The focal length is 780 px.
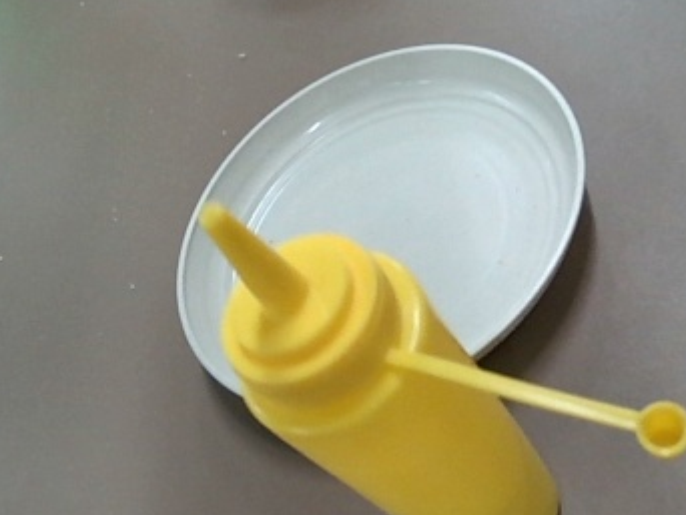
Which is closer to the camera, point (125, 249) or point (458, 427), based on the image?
point (458, 427)

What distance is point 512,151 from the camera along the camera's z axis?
0.35 m

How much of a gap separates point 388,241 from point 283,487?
121mm

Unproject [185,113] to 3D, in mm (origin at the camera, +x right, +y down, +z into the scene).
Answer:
(-97, -89, 513)

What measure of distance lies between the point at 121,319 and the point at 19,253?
0.388ft

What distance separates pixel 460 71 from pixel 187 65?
226 mm

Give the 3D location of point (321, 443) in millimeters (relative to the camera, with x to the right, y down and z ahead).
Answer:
(-4, 41, 168)

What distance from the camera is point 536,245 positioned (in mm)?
316

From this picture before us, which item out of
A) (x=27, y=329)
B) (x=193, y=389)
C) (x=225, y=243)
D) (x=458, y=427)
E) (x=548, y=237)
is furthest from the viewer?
(x=27, y=329)

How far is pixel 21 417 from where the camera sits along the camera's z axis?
0.42 metres

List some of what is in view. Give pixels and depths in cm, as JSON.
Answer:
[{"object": "bottle", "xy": [390, 413], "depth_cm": 16.4}]

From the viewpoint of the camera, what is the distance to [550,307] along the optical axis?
0.31 meters

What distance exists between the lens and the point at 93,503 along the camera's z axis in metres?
0.37

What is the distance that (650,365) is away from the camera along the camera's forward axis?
27.8 cm

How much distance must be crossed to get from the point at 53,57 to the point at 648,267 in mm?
500

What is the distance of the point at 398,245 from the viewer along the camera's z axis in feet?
1.18

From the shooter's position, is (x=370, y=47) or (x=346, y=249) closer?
(x=346, y=249)

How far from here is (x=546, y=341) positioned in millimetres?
303
